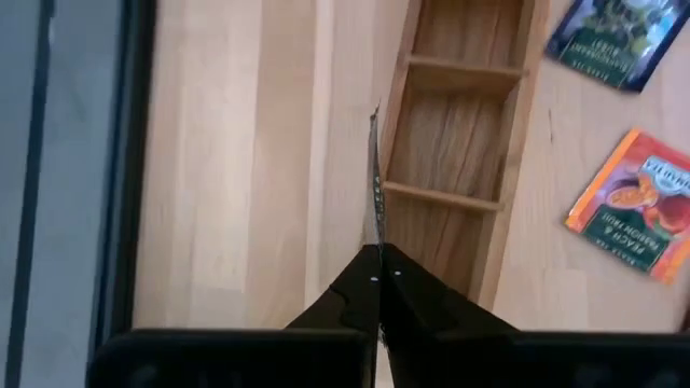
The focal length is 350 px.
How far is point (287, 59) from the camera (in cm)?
27.8
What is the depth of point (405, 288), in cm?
7.4
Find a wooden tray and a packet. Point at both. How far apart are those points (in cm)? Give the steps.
Wooden tray: at (472, 39), depth ~ 24.4 cm
Packet: at (629, 215), depth ~ 21.5 cm
Difference in the image plane ~ 15.0 cm
Depth difference = 24.4 - 21.5 = 2.9 cm
Total distance = sqrt(difference in the image plane**2 + depth difference**2) = sqrt(15.0**2 + 2.9**2) = 15.3 cm
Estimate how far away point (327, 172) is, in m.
0.262
